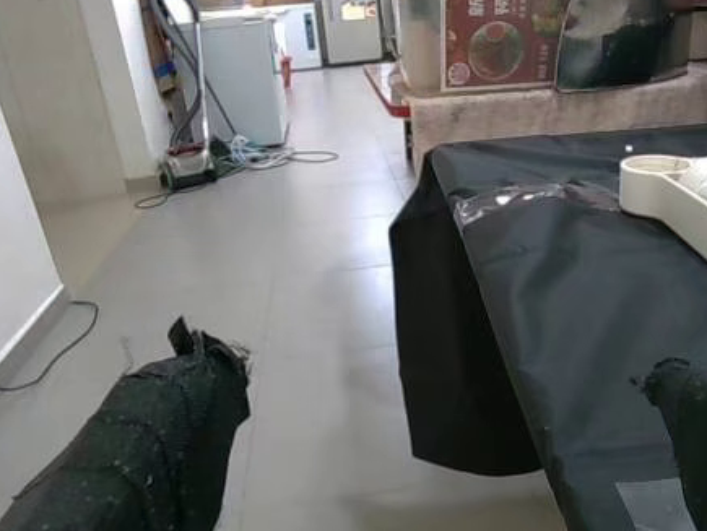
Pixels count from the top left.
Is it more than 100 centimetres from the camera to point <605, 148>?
No
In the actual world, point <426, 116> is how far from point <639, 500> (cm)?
82.5
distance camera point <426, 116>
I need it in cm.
99.2
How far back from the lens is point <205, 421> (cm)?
8.7
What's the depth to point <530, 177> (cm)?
57.5
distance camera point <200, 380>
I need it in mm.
88
